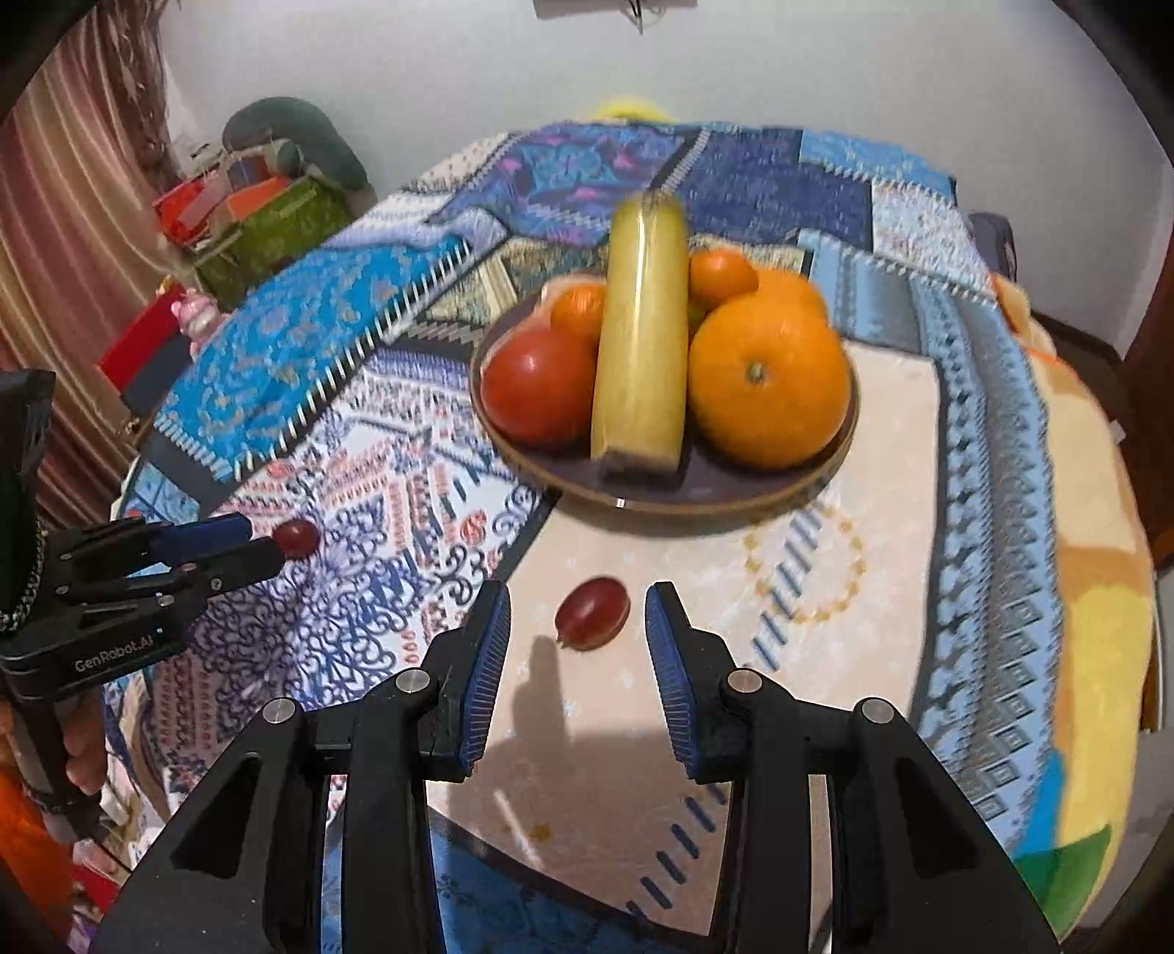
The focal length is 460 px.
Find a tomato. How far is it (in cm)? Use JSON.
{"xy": [540, 379], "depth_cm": 16.3}
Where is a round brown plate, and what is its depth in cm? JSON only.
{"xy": [706, 481], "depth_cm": 17.0}
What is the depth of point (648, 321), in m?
0.151
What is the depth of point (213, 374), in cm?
27.4
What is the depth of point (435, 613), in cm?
16.8
